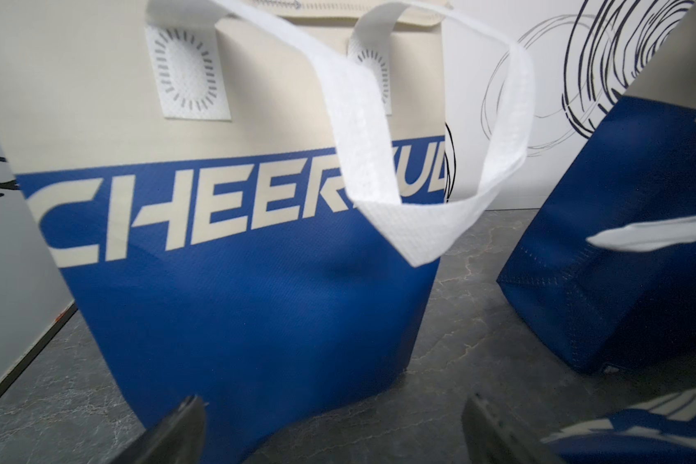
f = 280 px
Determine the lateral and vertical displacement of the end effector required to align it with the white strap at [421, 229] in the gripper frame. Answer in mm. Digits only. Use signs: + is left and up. [-26, +56]
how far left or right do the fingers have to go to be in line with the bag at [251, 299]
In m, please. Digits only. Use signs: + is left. +0.037
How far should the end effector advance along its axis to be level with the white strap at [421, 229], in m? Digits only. 0.014
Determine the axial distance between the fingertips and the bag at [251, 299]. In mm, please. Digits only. 39
